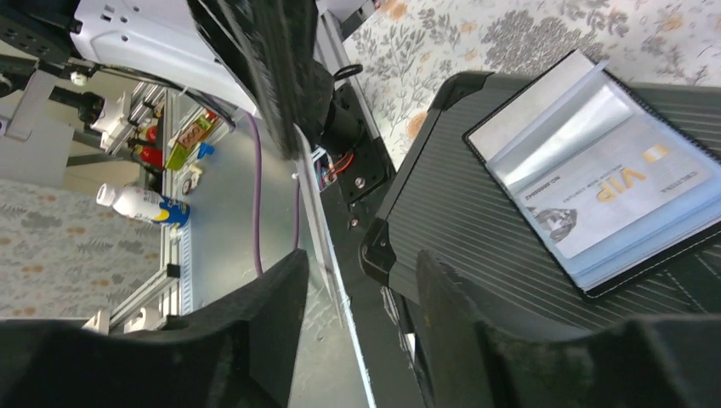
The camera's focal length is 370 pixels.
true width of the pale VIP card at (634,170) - 2.1 in
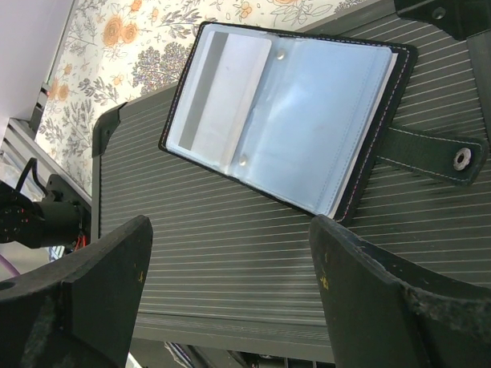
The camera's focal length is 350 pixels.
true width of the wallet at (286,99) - 3.9 in
